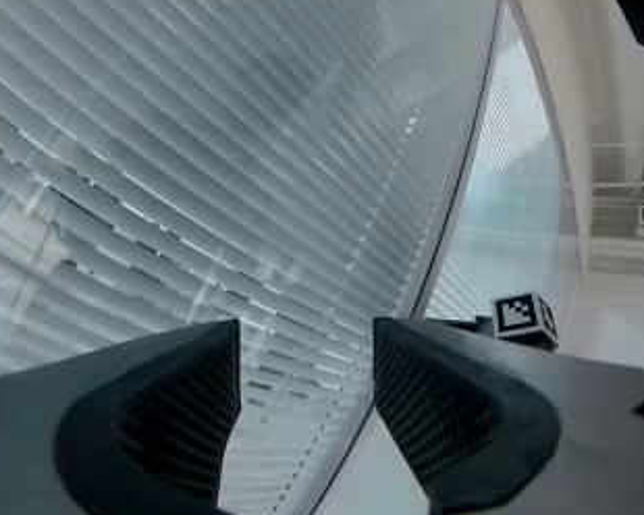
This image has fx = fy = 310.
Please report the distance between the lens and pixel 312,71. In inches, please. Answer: About 12.9 inches
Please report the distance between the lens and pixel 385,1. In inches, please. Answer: About 14.7 inches
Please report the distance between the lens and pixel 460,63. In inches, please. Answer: About 21.0 inches
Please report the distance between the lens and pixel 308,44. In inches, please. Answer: About 12.4 inches
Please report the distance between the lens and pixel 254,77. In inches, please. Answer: About 11.2 inches
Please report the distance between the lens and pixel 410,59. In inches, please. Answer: About 17.0 inches
